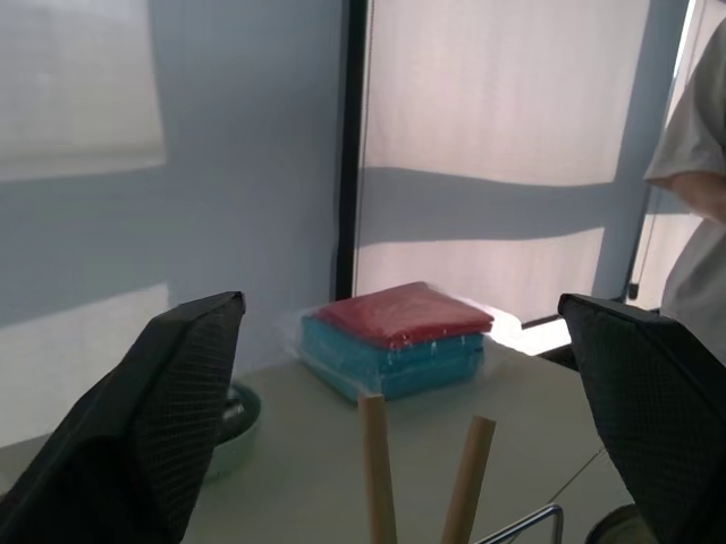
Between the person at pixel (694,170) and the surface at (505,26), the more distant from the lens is the surface at (505,26).
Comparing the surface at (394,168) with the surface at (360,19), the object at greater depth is the surface at (394,168).
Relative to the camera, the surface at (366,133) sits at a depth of 0.89 meters.
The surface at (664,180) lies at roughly 0.85 meters from the camera.
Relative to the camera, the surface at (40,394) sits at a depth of 0.63 meters.
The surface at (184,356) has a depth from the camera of 0.07 meters.
